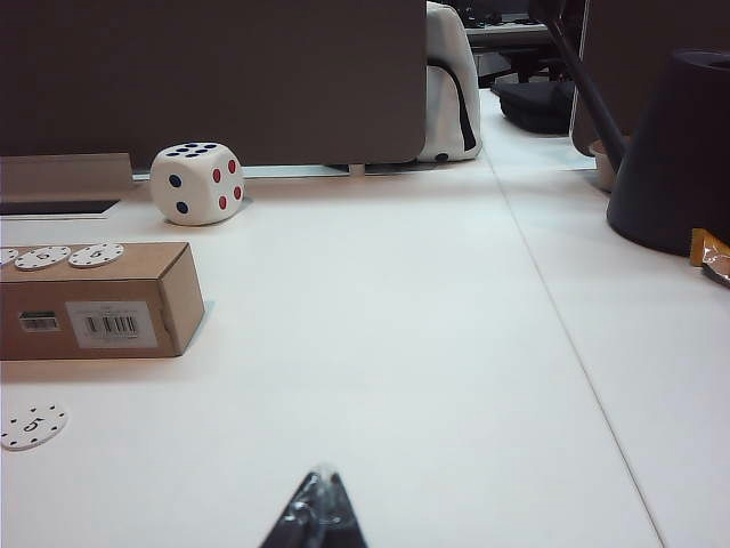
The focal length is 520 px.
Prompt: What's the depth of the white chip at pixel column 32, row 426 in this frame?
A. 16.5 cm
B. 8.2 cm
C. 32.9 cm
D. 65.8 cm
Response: C

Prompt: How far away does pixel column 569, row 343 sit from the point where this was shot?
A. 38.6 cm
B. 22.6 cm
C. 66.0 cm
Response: A

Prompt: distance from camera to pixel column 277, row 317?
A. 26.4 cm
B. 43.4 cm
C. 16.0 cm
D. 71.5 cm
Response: B

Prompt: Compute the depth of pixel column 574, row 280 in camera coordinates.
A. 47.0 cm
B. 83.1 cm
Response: A

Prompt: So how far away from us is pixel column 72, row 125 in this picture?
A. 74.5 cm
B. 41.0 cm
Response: A

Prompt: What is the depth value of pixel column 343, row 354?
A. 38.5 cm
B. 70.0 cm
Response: A

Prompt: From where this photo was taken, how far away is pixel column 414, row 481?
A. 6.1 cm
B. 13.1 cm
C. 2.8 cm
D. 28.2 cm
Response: D

